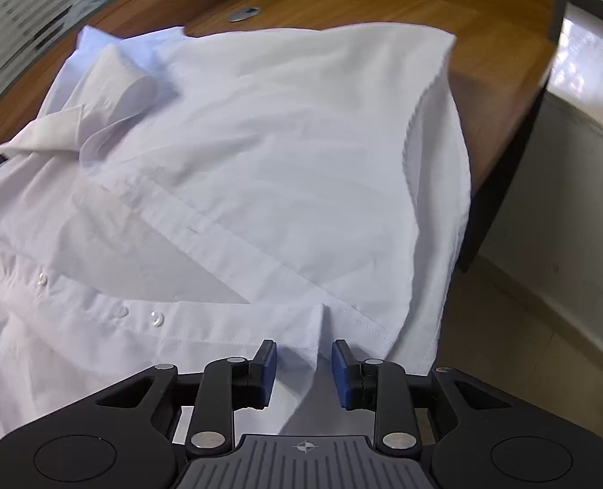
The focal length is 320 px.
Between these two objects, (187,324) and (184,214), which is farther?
(184,214)

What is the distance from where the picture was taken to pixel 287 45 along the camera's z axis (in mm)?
282

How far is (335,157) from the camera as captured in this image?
226 mm

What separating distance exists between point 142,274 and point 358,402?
17.8 cm

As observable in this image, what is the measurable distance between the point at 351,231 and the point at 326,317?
0.06 metres

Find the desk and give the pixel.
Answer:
[496, 53]

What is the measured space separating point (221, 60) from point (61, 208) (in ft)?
0.78

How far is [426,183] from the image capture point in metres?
0.19

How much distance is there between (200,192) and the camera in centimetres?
23.6

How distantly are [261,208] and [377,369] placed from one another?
0.15 meters

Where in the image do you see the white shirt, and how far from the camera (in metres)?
[240,174], 0.236 metres

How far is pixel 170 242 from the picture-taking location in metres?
0.22

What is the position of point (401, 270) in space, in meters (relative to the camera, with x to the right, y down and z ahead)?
(0.054, 0.013, 0.172)

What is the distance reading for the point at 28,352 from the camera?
180mm

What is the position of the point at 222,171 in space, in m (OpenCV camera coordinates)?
(-0.060, -0.056, 0.242)

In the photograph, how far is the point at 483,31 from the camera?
293 millimetres

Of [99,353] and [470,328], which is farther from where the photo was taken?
[470,328]

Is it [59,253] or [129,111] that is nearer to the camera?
[59,253]

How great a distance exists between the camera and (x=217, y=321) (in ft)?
0.53
